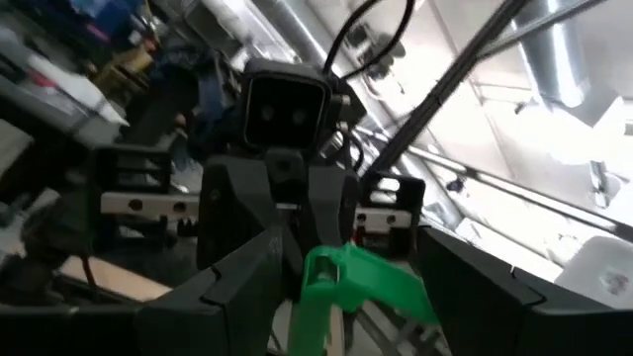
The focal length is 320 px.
- point <145, 203> distance from lens: 0.160 m
- dist point <521, 285> to point <133, 193>: 0.168 m
- point <491, 276> depth: 0.069 m
